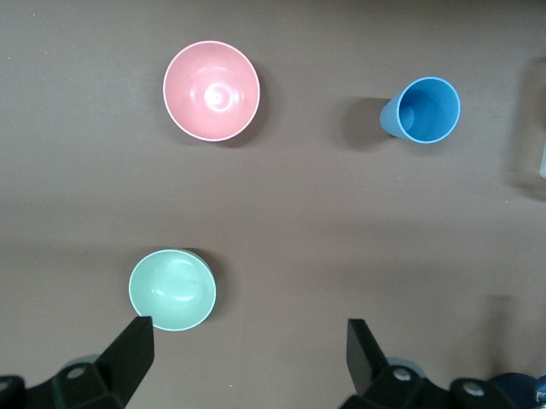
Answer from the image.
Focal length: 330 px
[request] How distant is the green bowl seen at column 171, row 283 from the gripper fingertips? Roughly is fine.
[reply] Approximately 43cm.
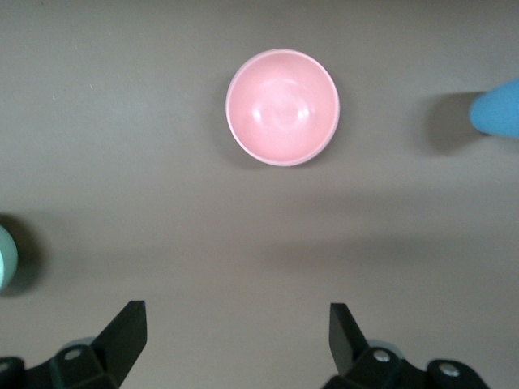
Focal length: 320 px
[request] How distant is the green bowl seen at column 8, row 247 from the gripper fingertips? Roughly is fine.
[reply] Approximately 44cm.
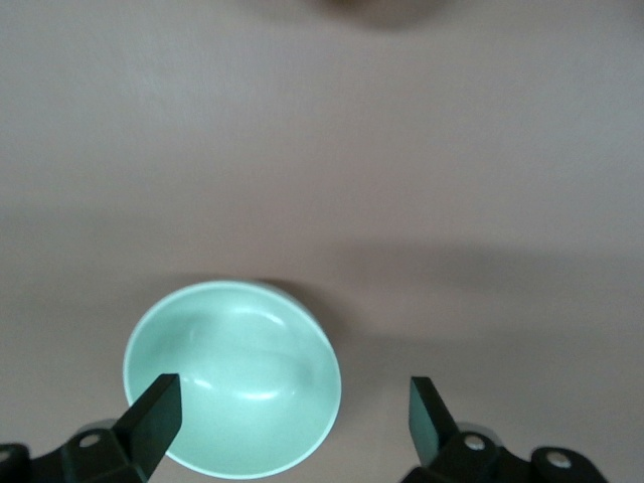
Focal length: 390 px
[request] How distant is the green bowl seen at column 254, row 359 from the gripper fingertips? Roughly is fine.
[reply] Approximately 13cm.
